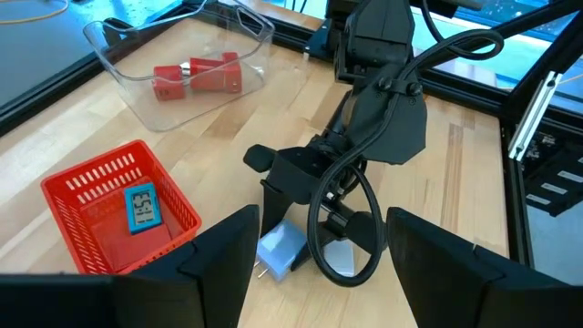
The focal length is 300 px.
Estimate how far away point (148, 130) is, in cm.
45.7
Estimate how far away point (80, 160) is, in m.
0.407
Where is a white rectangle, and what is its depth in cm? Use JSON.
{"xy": [547, 186], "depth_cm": 63.0}
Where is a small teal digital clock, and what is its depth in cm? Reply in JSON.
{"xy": [142, 208], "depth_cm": 35.6}
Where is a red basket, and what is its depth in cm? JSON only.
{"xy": [84, 189], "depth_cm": 35.1}
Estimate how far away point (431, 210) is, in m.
0.423
